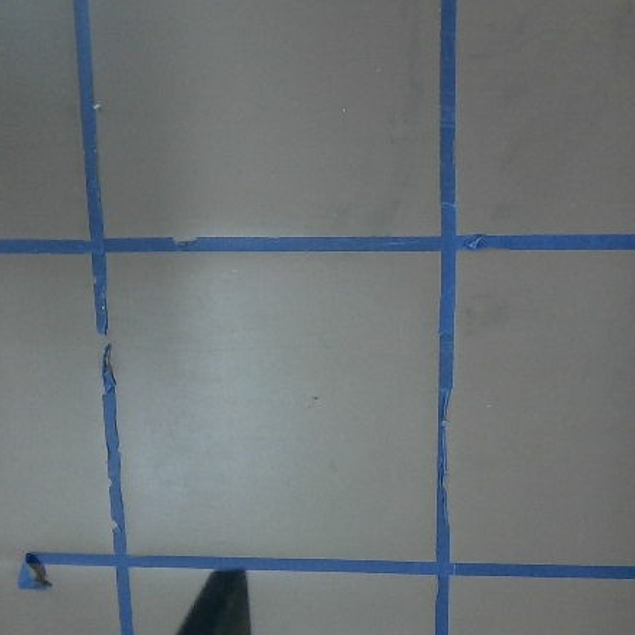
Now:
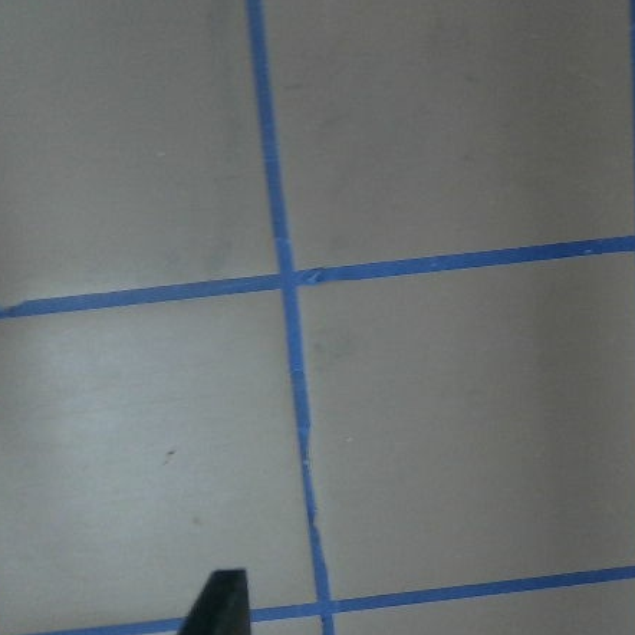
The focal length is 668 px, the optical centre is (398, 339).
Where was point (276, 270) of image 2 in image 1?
[439, 233]
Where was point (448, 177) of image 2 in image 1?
[620, 157]
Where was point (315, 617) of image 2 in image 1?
[432, 576]
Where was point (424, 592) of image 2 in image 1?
[540, 567]
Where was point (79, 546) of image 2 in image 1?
[217, 477]
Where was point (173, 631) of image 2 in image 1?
[292, 571]
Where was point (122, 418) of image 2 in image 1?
[274, 359]
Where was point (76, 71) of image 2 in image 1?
[278, 25]
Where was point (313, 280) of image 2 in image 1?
[474, 246]
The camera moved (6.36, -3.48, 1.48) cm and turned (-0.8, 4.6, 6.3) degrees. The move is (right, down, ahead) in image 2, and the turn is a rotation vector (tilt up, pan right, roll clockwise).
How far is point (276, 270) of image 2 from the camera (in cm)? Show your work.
In image 1: (439, 233)
Lens distortion: small
With the camera's turn undone = (439, 233) rotated by (0.8, -4.6, -6.3) degrees = (373, 223)
Disparity in x = 373 - 276 = 97 px
Pixels from centre = 373 - 398 = -25 px
Depth = (focal length * move right - pixels from centre * move ahead) / disparity = (668 * 6.36 - (-25) * 1.48) / 97 = (4248.48 - (-37)) / 97 = 4285.48 / 97 = 44.2 cm
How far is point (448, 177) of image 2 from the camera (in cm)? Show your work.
In image 1: (620, 157)
Lens distortion: small
With the camera's turn undone = (620, 157) rotated by (0.8, -4.6, -6.3) degrees = (542, 131)
Disparity in x = 542 - 448 = 94 px
Pixels from centre = 542 - 398 = 144 px
Depth = (focal length * move right - pixels from centre * move ahead) / disparity = (668 * 6.36 - 144 * 1.48) / 94 = (4248.48 - 213.12) / 94 = 4035.36 / 94 = 42.9 cm
